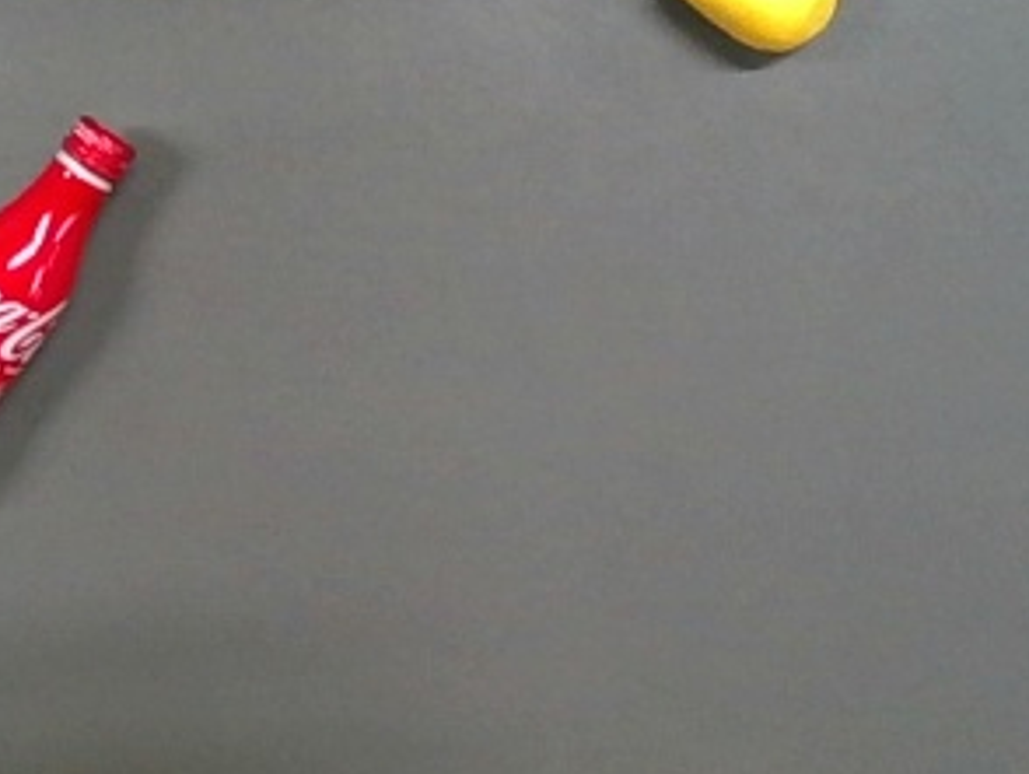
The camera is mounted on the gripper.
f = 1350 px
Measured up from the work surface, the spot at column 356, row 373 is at 0.0 cm.
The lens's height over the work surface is 60.3 cm.
